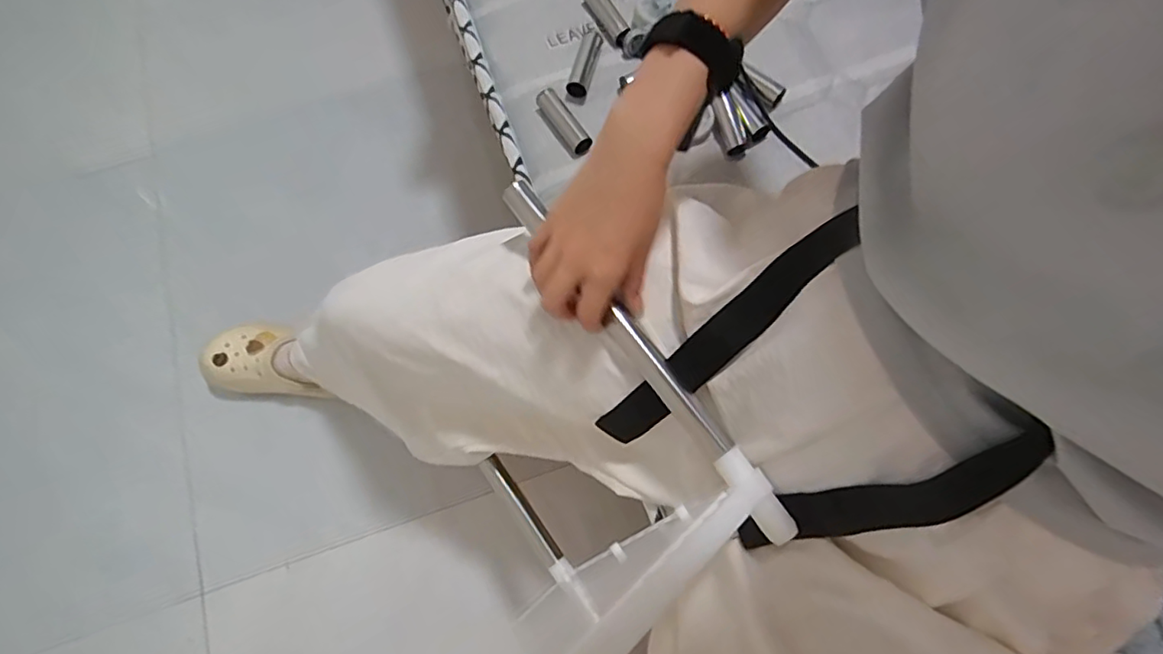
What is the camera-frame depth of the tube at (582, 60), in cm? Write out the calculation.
Edges: (597, 30), (574, 99)
Actual size across the view ≈ 7.8 cm
Size in pixels = √((597 - 574)² + (99 - 30)²) = 73 px
Focal length ≈ 590 px
Depth = focal length × actual size / size in pixels = 590 × 7.8 / 73 = 63.0 cm
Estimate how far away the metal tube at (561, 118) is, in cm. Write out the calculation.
Edges: (539, 92), (586, 153)
Actual size across the view ≈ 7.9 cm
Size in pixels = √((586 - 539)² + (153 - 92)²) = 77 px
Depth = focal length × actual size / size in pixels = 590 × 7.9 / 77 = 60.5 cm
